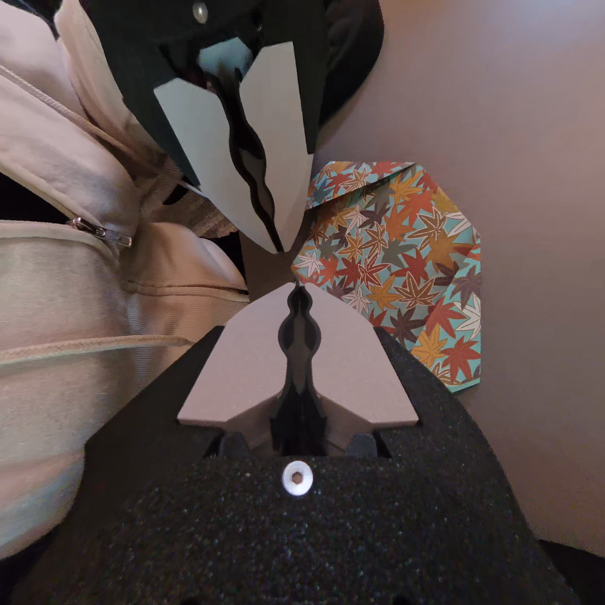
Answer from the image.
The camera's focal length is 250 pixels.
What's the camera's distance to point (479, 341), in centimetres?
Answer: 11.0 cm.
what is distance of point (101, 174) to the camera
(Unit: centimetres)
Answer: 16.5 cm.
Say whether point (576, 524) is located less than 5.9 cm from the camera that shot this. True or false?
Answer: False.
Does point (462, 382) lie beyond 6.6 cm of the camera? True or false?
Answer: True.
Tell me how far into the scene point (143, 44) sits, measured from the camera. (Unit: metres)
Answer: 0.101 m.
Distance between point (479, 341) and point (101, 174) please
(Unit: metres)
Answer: 0.236 m.
